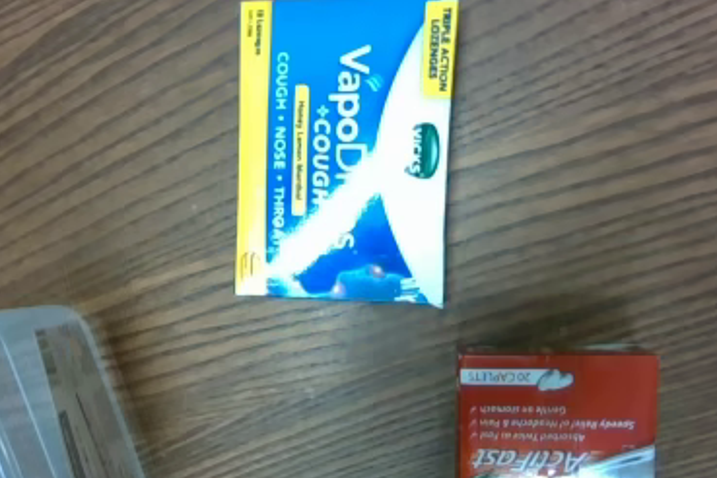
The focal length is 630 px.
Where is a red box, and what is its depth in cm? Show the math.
Pixel: (554, 409)
Edges: (459, 463), (654, 466)
Apparent span = √((654 − 459)² + (466 − 463)²) = 195 px
Real span ≈ 6.9 cm
Distance from the camera = focal length × real span ÷ apparent span = 630 × 6.9 ÷ 195 = 22.3 cm
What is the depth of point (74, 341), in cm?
27.1
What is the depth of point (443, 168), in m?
0.228
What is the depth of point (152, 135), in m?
0.279
